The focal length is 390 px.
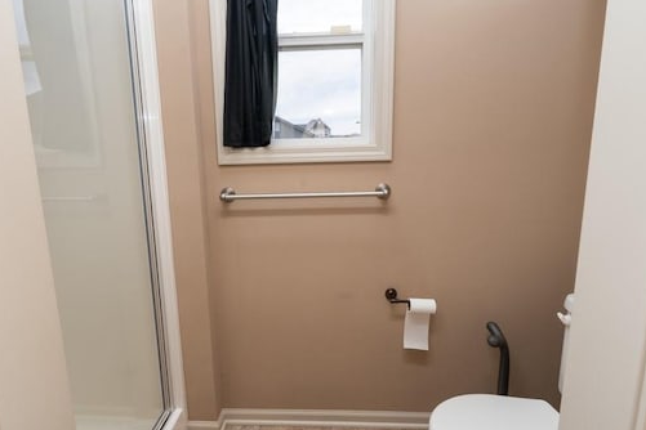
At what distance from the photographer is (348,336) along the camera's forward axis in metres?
1.67

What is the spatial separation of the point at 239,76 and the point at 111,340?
1077mm

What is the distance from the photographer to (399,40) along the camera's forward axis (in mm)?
1431

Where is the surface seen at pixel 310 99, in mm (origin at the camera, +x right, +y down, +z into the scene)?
(-55, -468, 1577)

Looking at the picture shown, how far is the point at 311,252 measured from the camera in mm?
1596

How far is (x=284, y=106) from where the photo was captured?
5.16 feet

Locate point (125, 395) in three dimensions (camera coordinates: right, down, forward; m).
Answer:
(-0.75, 0.69, 1.44)

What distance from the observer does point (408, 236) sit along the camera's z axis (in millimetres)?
1574

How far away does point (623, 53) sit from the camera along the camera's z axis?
0.51 metres

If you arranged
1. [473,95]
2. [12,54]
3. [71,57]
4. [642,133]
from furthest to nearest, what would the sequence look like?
1. [473,95]
2. [71,57]
3. [12,54]
4. [642,133]

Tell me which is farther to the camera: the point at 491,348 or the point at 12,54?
the point at 491,348

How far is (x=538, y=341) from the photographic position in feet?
5.41

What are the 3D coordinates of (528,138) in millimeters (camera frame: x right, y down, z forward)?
(757, -285, 1488)

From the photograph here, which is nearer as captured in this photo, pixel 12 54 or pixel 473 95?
pixel 12 54

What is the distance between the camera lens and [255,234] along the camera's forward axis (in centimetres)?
158

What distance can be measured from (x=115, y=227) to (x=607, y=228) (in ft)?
4.64

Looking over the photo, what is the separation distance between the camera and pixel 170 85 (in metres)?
1.41

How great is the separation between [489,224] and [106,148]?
4.77 feet

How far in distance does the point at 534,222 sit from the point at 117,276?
1590mm

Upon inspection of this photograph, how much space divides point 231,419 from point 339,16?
70.1 inches

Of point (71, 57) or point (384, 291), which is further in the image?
point (384, 291)

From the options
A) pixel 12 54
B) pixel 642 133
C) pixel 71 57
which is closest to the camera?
pixel 642 133

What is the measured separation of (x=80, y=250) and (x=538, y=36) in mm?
1750
